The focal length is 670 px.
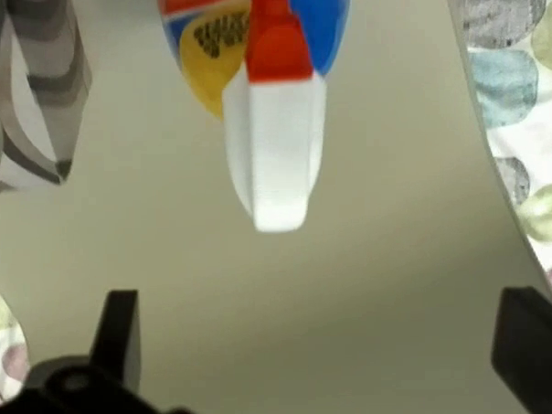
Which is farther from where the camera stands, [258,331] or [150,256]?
[258,331]

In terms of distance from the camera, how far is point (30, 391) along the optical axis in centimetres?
11.2

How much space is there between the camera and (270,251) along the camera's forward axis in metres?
0.578

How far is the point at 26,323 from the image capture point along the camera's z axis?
0.610 meters

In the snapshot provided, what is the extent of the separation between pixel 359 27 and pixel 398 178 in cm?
12.6

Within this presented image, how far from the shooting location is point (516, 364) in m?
0.156

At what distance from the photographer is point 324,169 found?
533 millimetres

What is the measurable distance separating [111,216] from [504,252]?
32.7 centimetres

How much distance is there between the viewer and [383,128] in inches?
20.36

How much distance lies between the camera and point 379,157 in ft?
1.739

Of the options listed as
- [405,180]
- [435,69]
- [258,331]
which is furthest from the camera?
[258,331]

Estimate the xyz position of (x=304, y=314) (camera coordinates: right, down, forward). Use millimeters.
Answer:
(25, 99, 617)

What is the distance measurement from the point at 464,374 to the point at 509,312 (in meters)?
0.508

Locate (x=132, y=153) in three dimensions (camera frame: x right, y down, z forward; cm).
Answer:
(-11.4, -4.3, 52.0)

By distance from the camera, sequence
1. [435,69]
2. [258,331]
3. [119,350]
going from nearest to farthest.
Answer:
[119,350] → [435,69] → [258,331]

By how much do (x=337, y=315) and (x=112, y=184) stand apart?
9.33 inches

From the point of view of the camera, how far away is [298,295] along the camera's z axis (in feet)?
1.984

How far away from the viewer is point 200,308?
614 mm

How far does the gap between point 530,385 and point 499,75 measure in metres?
0.899

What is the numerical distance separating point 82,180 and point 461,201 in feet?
0.993

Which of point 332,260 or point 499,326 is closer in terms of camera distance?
point 499,326

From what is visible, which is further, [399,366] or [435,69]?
[399,366]

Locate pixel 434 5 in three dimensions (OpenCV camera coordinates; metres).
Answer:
(0.104, -0.135, 0.471)
